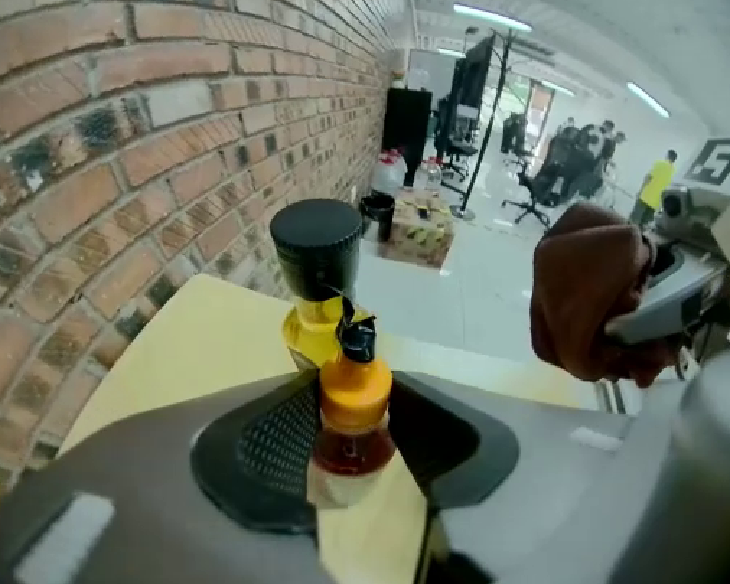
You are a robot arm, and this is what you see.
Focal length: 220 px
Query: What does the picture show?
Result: A gripper with black fingers is around a small orange-topped bottle beside a brick wall, with a room of office chairs and people in the background.
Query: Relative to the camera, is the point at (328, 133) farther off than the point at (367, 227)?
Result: Nope
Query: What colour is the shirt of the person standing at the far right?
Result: Bright yellow
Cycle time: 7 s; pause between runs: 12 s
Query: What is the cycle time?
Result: 7 s
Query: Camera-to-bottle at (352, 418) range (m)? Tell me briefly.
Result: Depth: 0.09 metres.
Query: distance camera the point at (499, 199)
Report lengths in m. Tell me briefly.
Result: Approximately 2.54 metres.
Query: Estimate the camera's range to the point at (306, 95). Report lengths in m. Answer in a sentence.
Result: Its depth is about 0.47 metres.
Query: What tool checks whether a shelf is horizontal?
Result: A spirit level
